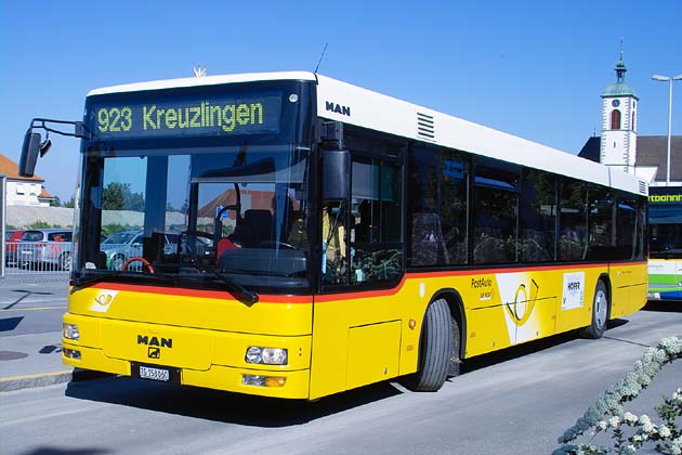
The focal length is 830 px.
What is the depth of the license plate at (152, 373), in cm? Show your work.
Opposite edges: (138, 371), (169, 376)
True size: about 25.3 cm
Apparent size = sqrt((169 - 138)^2 + (376 - 371)^2) = 31 px
Depth = focal length * true size / apparent size = 830 * 25.3 / 31 = 677.4 cm
